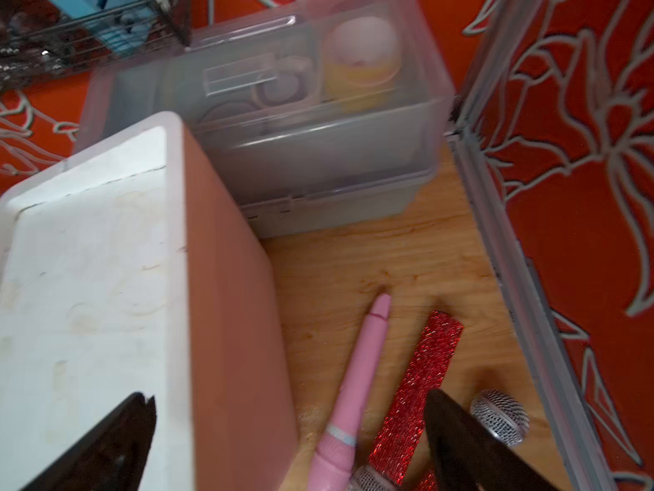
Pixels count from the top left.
[request] Is the red glittery cylinder located at (398, 436) beyond where the jaws end up after a 2 inches advance along their pointing direction?
[reply] Yep.
[request] Relative to my fingertips, how far to the side is the pink microphone? Report lengths in inches. Count right as positive.
[reply] 1.9
[request] Where is the red glittery cylinder located at (398, 436) left-right relative to the gripper fingers, and how far? Report lengths in inches. Count right as positive.
[reply] 4.8
[request] How far ahead of the fingertips is the pink microphone, measured along the gripper's pointing direction? Report lengths in inches.
[reply] 4.6
